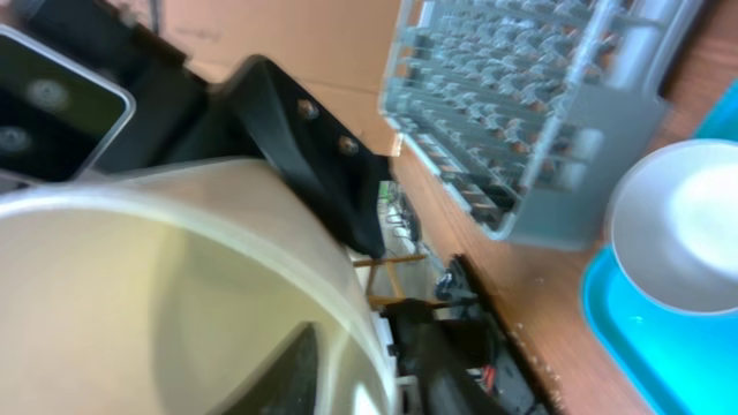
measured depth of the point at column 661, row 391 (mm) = 300
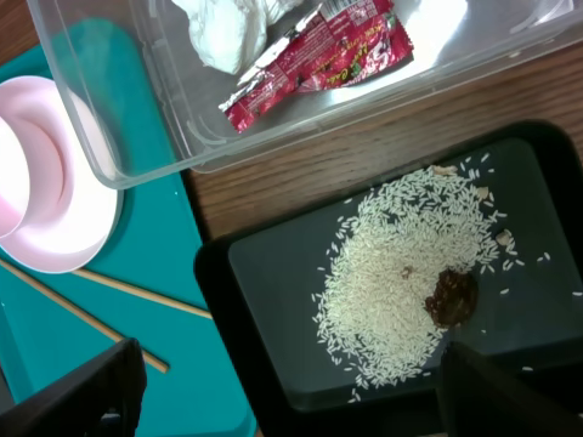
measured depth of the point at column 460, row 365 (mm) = 83
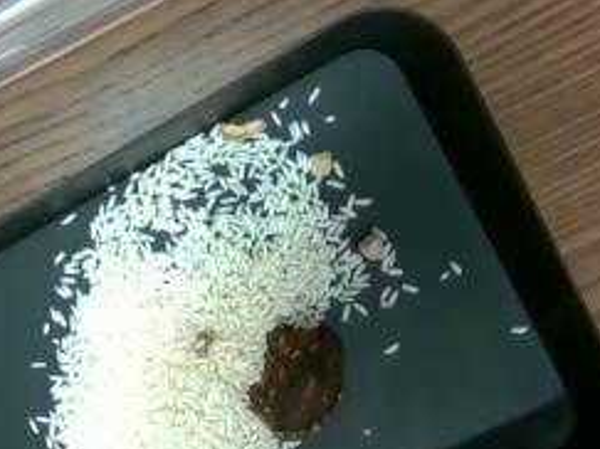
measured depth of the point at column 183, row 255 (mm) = 299
